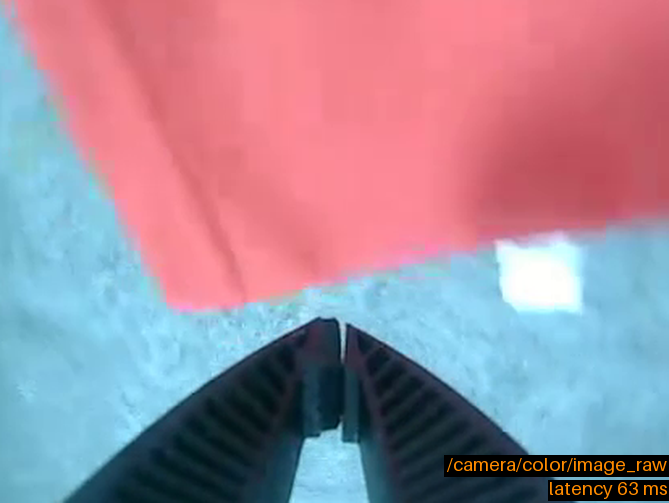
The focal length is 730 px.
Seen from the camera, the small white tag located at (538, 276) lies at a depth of 18.9 centimetres.
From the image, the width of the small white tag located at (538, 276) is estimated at 2.2 centimetres.
